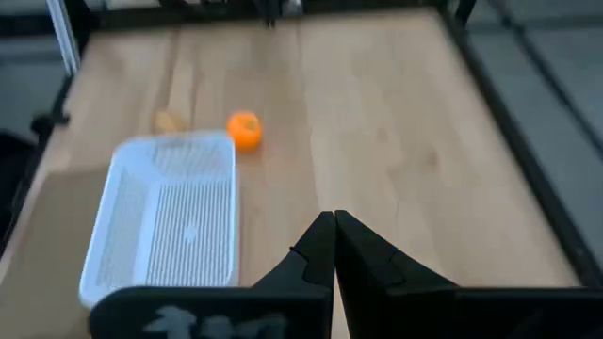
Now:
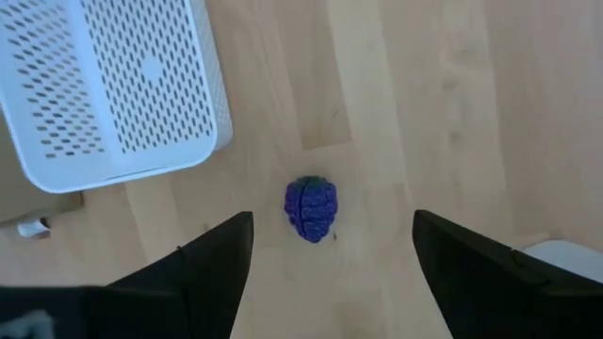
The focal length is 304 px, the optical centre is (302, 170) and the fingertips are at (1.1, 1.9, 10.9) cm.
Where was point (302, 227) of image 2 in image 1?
out of view
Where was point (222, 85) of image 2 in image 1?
[238, 243]
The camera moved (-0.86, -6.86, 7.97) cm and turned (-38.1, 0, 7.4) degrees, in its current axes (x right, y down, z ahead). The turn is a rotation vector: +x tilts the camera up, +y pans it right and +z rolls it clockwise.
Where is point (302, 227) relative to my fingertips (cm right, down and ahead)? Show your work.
Same point in image 1: out of view, so can't triangulate
Estimated depth ≈ 26.6 cm
Right of the camera = (x − centre x) × depth ÷ focal length = (302 − 302) × 26.6 ÷ 304 = 0.0 cm
Down from the camera = (y − centre y) × depth ÷ focal length = (227 − 170) × 26.6 ÷ 304 = 5.0 cm
From the fingertips = (right, down, depth) − fingertips = (0.0, 5.0, 26.6) − (1.1, 1.9, 10.9) = (-1.1, 3.1, 15.7) cm
Between the fingers? no
